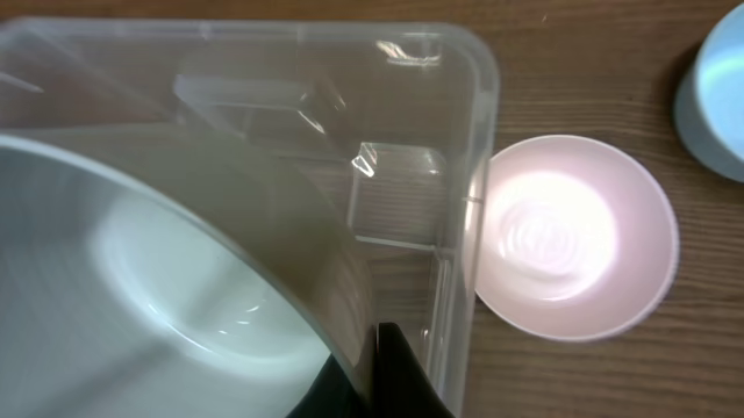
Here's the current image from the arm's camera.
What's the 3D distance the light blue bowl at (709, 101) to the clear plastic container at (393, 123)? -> 21.5 cm or so.
